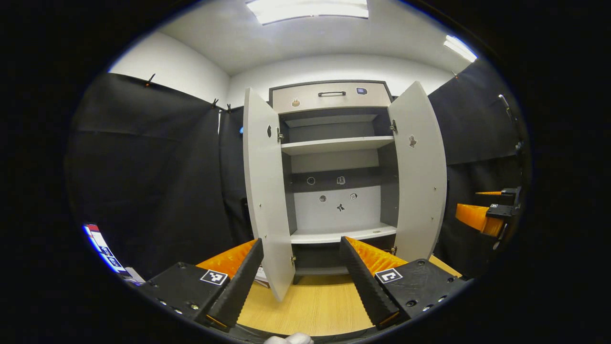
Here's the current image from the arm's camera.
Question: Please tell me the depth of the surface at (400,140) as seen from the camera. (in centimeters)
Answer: 41.7 centimeters.

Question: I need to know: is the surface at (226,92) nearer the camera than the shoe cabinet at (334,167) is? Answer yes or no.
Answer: No.

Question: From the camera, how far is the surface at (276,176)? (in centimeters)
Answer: 48.5 centimeters.

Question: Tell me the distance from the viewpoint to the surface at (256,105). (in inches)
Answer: 13.9 inches.

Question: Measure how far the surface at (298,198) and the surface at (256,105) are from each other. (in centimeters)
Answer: 54.5 centimeters.

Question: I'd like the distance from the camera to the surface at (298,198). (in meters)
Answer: 0.763 meters.

